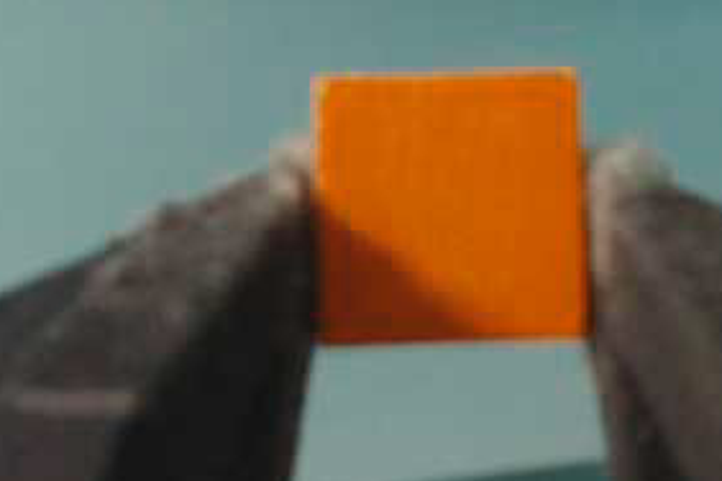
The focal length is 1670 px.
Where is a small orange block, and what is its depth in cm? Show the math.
Pixel: (449, 203)
Endpoints: (448, 76), (452, 342)
Size in pixels = √((452 − 448)² + (342 − 76)²) = 266 px
Actual size ≈ 2.3 cm
Distance from the camera = focal length × actual size ÷ size in pixels = 1670 × 2.3 ÷ 266 = 14.4 cm
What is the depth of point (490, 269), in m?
0.145
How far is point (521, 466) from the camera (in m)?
0.314
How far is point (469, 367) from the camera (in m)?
0.317
